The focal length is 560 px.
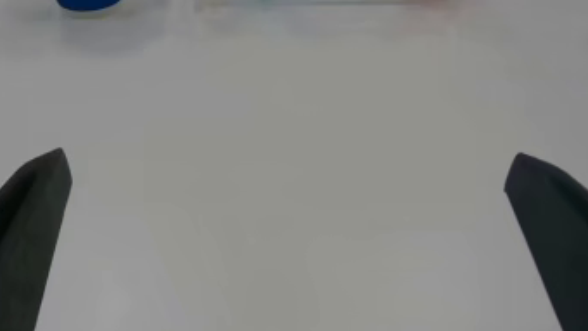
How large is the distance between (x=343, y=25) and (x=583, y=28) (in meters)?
0.20

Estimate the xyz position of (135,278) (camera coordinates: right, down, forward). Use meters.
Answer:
(-0.080, 0.057, 0.273)

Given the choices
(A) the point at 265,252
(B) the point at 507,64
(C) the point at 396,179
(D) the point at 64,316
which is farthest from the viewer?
(B) the point at 507,64

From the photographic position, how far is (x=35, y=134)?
0.35 m

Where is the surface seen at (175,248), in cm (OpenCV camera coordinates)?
(-6.3, 4.4, 29.0)

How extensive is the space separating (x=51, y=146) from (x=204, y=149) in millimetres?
99

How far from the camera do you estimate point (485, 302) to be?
0.28m

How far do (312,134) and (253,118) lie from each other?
0.04m

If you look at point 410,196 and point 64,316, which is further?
point 410,196

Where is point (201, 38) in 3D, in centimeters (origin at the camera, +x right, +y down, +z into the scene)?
(-7.7, -10.3, 45.9)

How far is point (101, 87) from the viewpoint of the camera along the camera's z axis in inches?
15.72

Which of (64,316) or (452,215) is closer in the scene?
(64,316)

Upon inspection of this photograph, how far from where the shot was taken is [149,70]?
16.56 inches

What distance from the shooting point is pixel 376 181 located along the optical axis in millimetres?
339

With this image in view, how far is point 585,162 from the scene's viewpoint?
0.36m

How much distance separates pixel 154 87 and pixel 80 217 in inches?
5.23

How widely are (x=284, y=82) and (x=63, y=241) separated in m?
0.20

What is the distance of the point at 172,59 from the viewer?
17.05 inches

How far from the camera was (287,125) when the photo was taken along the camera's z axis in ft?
1.23

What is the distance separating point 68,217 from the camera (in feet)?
0.99

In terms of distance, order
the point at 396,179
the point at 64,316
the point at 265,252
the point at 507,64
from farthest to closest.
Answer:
the point at 507,64 > the point at 396,179 > the point at 265,252 > the point at 64,316

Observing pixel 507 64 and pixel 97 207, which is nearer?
pixel 97 207

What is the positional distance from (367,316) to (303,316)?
3.0cm
